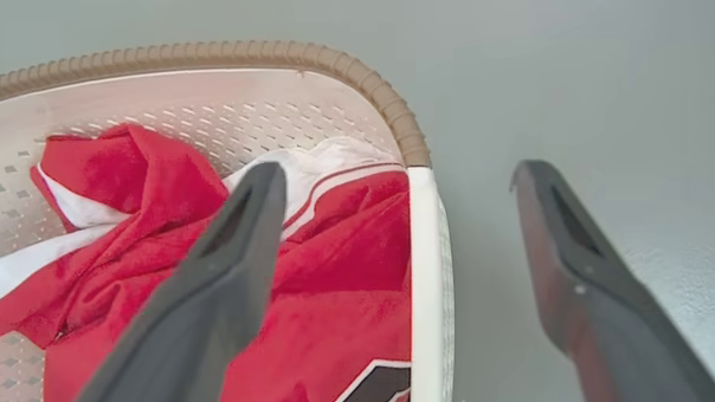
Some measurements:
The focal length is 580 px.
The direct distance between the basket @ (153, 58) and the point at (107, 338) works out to 156 millimeters.
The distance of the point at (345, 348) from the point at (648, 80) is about 228 millimeters.
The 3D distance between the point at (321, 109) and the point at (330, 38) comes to 133 millimeters.
